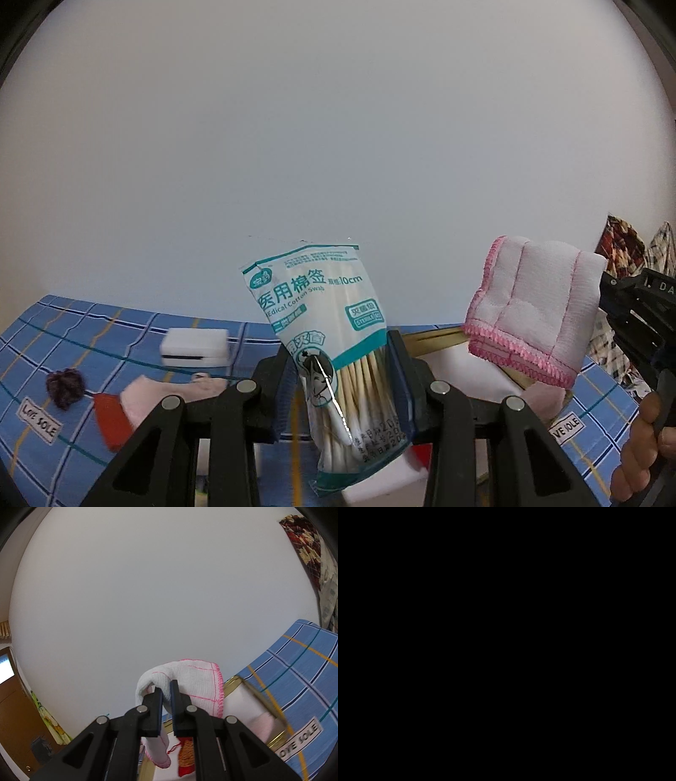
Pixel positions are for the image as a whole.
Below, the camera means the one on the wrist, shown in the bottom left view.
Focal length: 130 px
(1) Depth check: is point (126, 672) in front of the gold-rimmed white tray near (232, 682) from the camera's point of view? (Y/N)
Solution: N
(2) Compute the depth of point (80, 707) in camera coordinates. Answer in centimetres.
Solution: 59 cm
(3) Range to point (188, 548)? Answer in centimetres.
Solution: 24 cm
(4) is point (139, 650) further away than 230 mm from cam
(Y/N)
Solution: Y
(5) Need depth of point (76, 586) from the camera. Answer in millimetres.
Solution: 316 mm
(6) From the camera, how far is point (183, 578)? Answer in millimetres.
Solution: 277 mm
